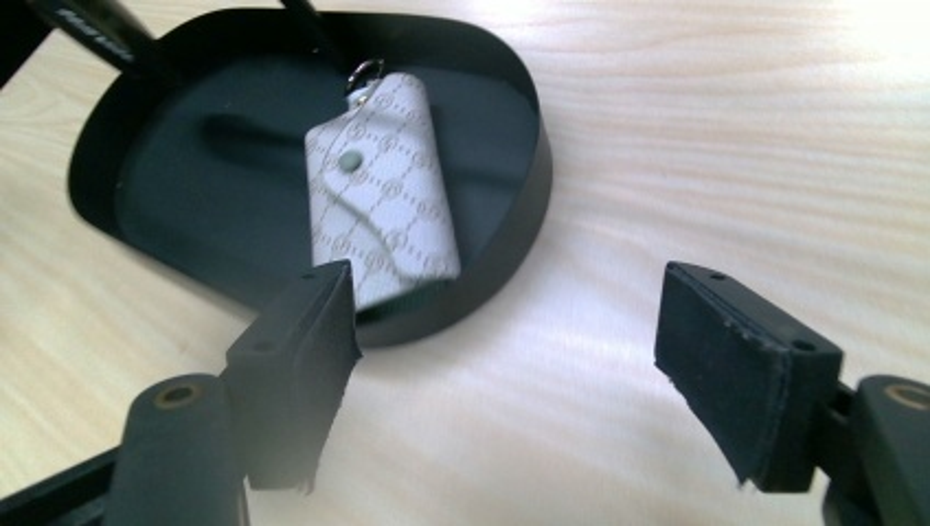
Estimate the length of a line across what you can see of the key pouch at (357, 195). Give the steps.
True size ≈ 6.0 cm
Edge pixels: (309, 205), (441, 178)
Size in the image = √((441 - 309)² + (205 - 178)²) = 135 px
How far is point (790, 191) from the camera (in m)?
0.17
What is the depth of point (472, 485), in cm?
16.1
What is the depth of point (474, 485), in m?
0.16
